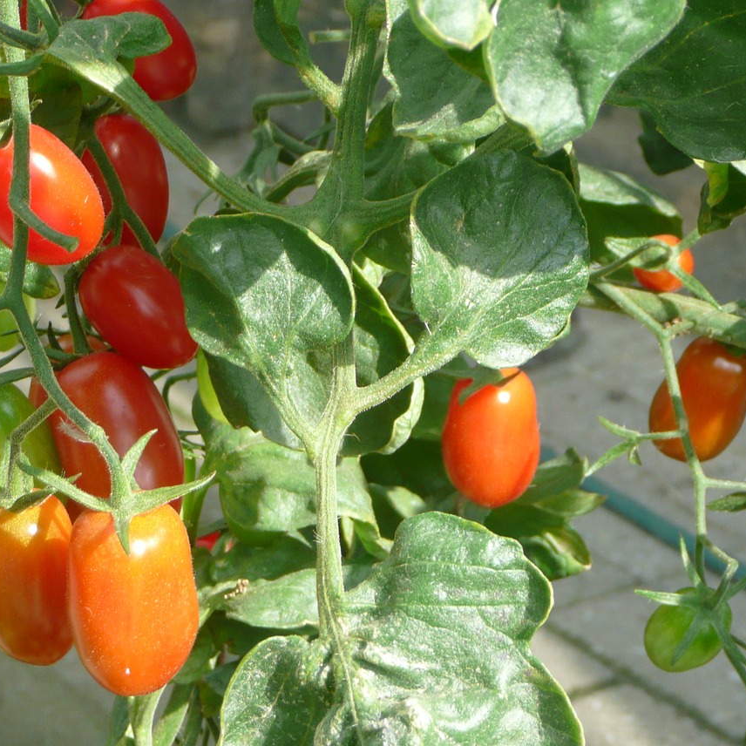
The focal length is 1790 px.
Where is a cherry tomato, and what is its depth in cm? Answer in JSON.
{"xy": [132, 599], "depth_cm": 42.3}
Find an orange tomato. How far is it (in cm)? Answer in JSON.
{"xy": [706, 398], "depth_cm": 58.6}
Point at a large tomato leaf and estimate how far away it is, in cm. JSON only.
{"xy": [264, 314], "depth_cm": 42.0}
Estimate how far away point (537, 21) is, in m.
0.366
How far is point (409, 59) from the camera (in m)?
0.399
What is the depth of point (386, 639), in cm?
41.4
